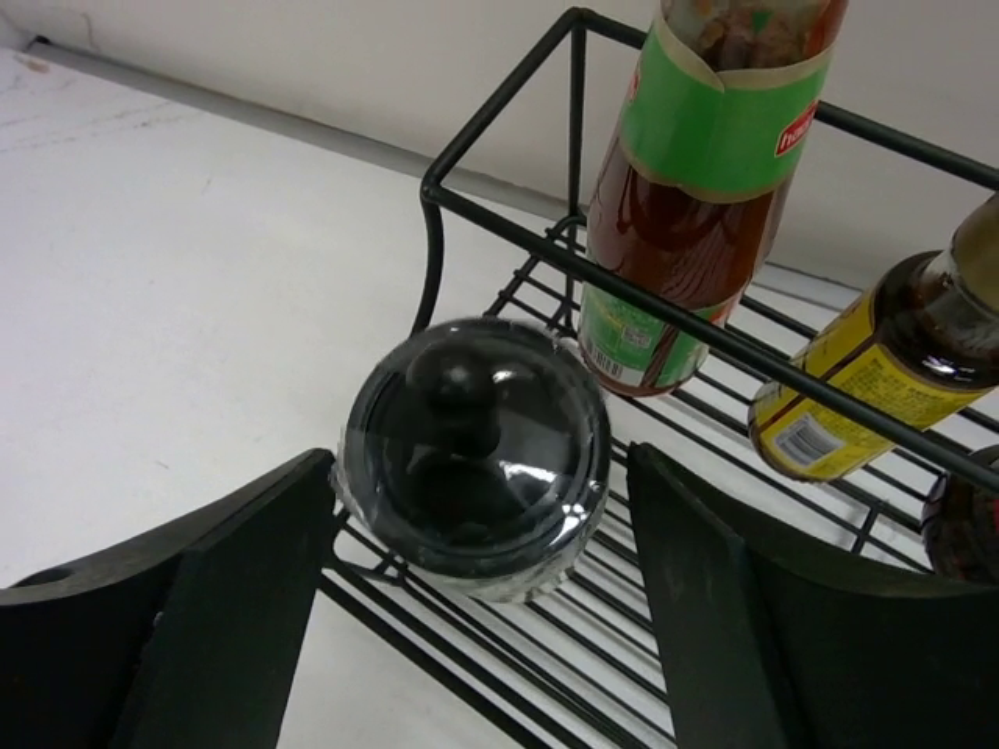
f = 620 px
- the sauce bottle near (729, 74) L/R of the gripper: right
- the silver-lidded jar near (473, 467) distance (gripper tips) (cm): 1.3
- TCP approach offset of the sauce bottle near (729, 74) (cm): 3.3
